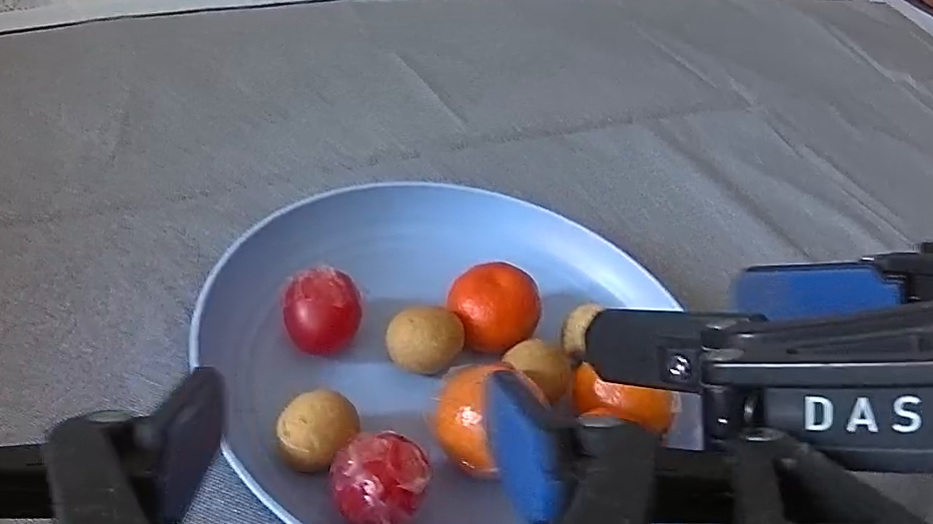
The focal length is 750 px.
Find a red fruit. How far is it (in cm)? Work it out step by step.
Pixel: (381, 470)
Opposite edges: (332, 465), (423, 495)
Size in pixels = √((423 − 332)² + (495 − 465)²) = 96 px
Real size ≈ 2.9 cm
Distance from the camera = focal length × real size / size in pixels = 750 × 2.9 / 96 = 22.7 cm
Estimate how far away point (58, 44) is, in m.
0.460
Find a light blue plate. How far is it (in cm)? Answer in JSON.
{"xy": [404, 240], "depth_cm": 33.2}
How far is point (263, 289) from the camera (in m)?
0.288
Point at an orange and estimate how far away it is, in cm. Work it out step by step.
Pixel: (491, 298)
Opposite edges: (462, 323), (535, 285)
Size in pixels = √((535 − 462)² + (323 − 285)²) = 82 px
Real size ≈ 3.3 cm
Distance from the camera = focal length × real size / size in pixels = 750 × 3.3 / 82 = 30.2 cm
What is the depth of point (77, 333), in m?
0.274
